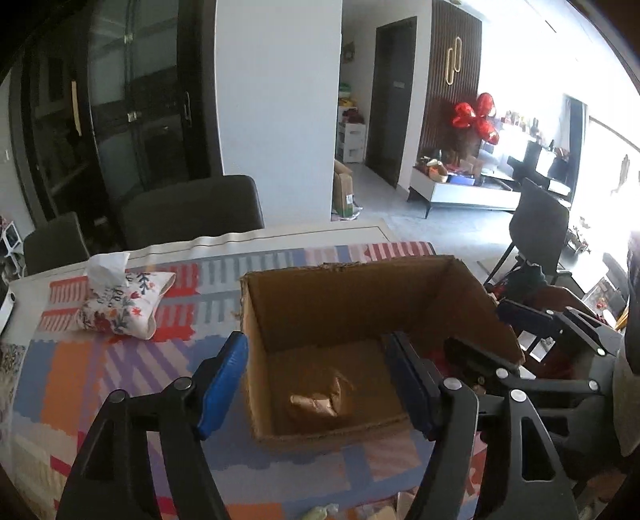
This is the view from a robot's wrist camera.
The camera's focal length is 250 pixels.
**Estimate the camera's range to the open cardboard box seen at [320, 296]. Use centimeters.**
approx. 25.1 cm

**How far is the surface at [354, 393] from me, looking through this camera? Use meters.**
approx. 0.274 m

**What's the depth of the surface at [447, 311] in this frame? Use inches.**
approx. 10.8 in

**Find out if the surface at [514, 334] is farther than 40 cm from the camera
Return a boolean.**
false

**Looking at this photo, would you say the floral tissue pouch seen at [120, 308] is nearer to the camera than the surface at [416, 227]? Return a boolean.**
true

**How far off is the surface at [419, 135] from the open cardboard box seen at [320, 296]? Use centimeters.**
approx. 240.3 cm

